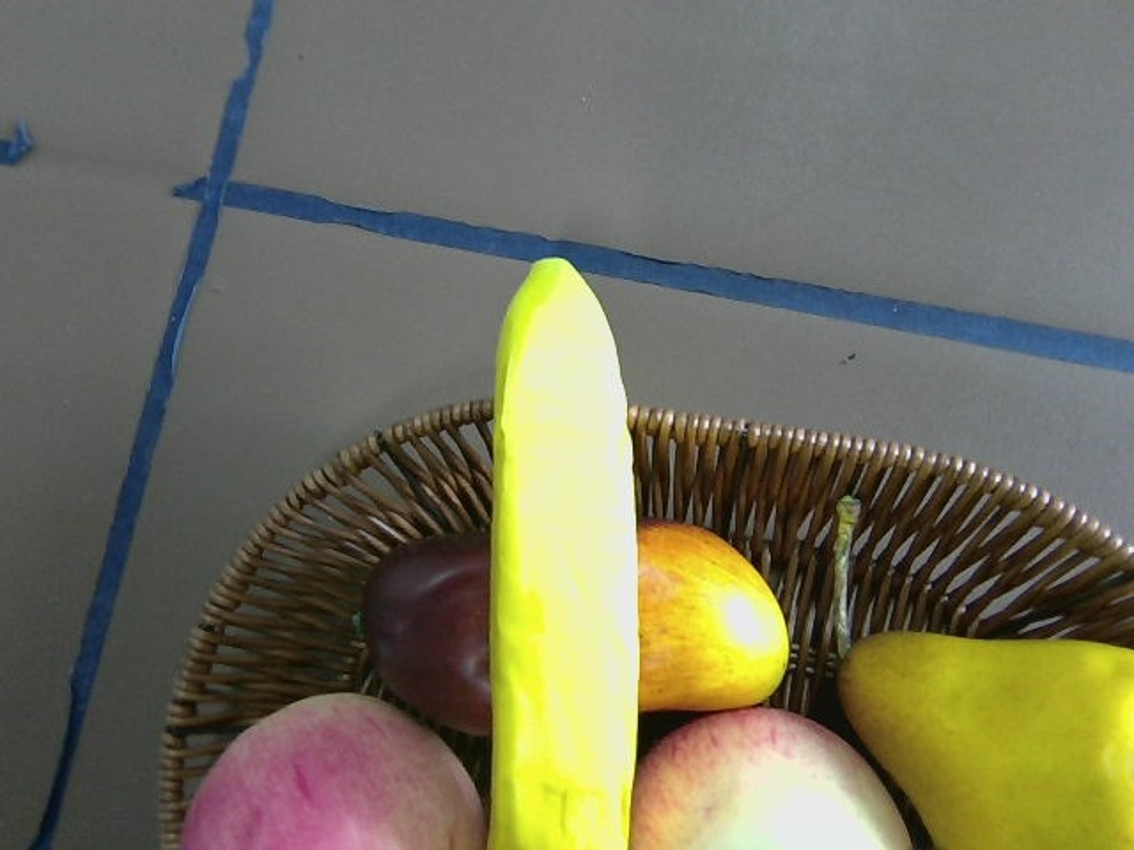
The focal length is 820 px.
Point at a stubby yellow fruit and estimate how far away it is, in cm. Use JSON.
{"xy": [714, 629], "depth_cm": 21.5}
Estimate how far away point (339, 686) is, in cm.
27.5
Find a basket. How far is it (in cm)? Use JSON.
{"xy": [966, 549], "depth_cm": 23.8}
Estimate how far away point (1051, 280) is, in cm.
26.4
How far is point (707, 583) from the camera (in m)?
0.219
